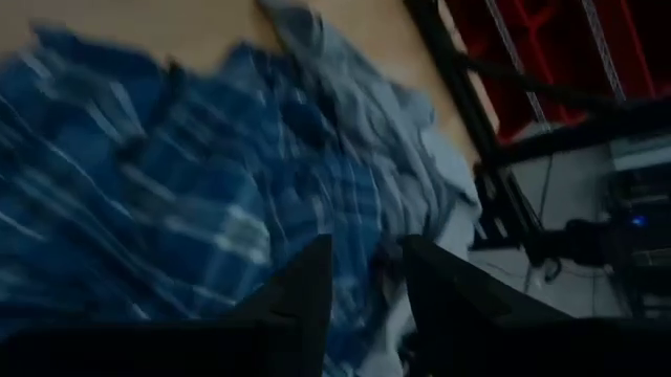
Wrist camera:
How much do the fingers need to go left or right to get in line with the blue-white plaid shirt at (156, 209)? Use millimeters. left by 107 mm
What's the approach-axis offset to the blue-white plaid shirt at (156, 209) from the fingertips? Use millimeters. 68 mm
